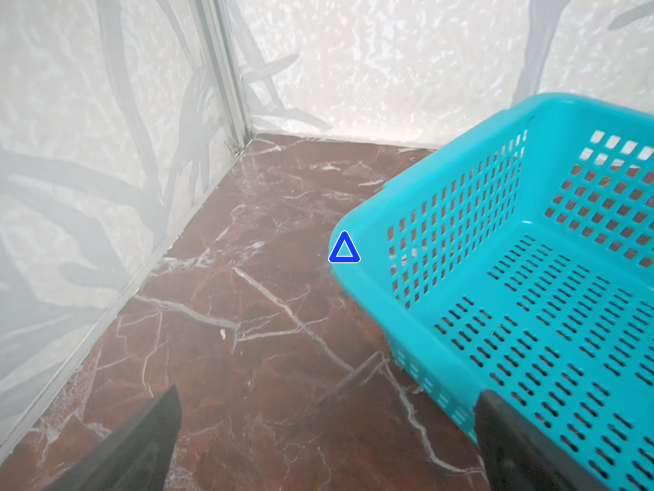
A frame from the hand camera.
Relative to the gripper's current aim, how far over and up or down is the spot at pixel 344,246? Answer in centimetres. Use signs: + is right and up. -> [1.1, 1.2]
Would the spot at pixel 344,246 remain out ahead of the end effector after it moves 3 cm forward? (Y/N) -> Y
